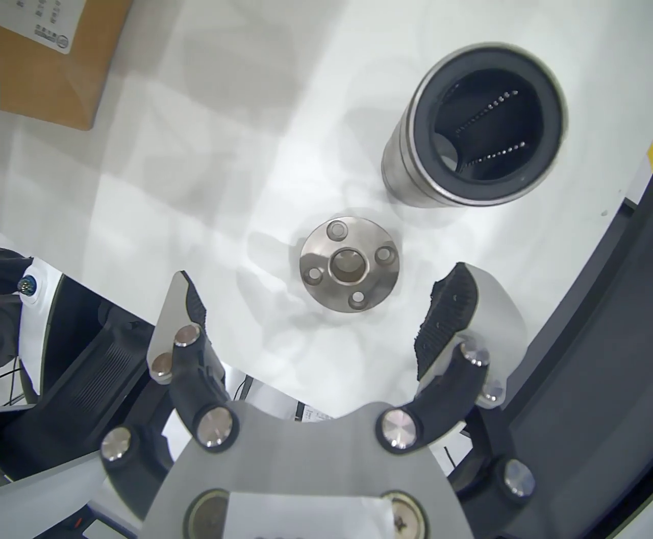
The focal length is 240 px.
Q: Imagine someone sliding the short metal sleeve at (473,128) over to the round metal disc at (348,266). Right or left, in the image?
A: left
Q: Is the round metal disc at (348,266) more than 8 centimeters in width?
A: Nope.
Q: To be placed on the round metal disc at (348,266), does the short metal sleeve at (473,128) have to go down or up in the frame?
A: down
